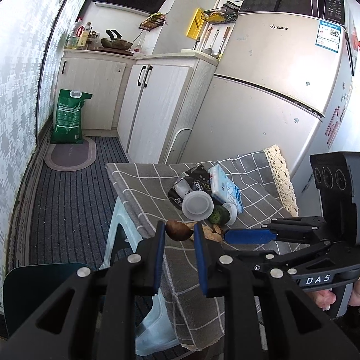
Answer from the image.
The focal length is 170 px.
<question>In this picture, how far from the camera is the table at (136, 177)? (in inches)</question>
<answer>9.0 inches.</answer>
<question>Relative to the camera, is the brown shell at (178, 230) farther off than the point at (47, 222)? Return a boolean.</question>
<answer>False</answer>
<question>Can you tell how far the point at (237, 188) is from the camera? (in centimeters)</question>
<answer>28.6 centimeters.</answer>
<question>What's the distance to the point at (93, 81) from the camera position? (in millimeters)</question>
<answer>1025 millimeters.</answer>
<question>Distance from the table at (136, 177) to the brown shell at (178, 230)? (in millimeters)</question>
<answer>135 millimeters.</answer>
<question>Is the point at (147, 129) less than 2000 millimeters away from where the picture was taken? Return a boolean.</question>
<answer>True</answer>
